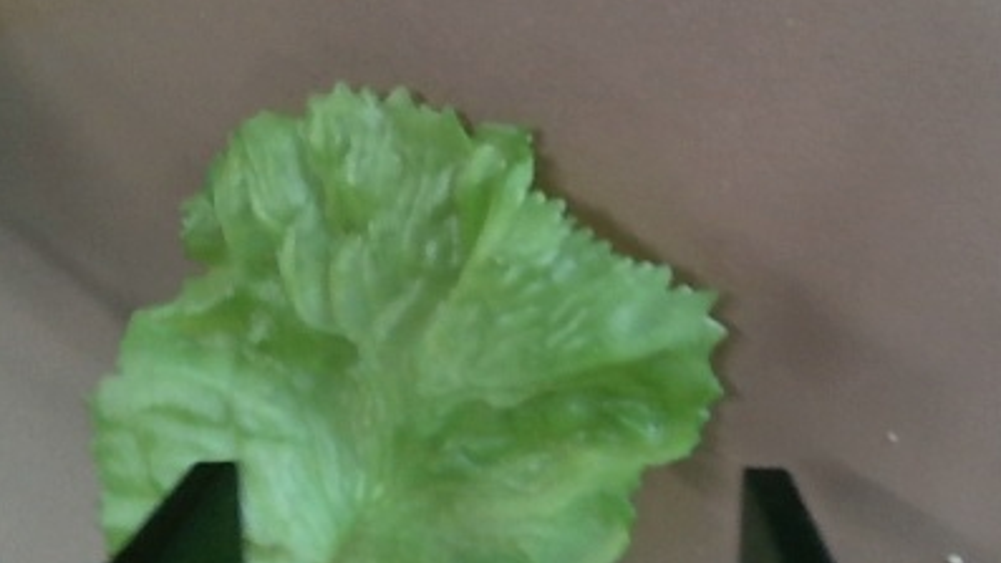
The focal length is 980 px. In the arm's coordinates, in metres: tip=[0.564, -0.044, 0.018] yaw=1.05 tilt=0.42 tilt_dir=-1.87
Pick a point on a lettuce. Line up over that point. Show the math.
Lettuce: pixel (442, 385)
Where the gripper would land: (524, 471)
Gap right in the picture: about -0.016 m
Gap up in the picture: about 0.014 m
Picture right, in the arm's axes = (cos(yaw), sin(yaw)) = (cos(1.05), sin(1.05)) = (0.498, 0.867)
Picture up, in the arm's axes = (-sin(yaw), cos(yaw)) = (-0.867, 0.498)
Move = gap right * picture right + gap up * picture up = -0.016 * (0.498, 0.867) + 0.014 * (-0.867, 0.498) = (-0.020, -0.007) m
Goal = tip + move = (0.564, -0.044) + (-0.020, -0.007) = (0.544, -0.051) m
Distance to move = sqrt((-0.020)^2 + (-0.007)^2) = 0.021 m
Lined up already (within 0.02 m)? 0.021 >= 0.02, so no
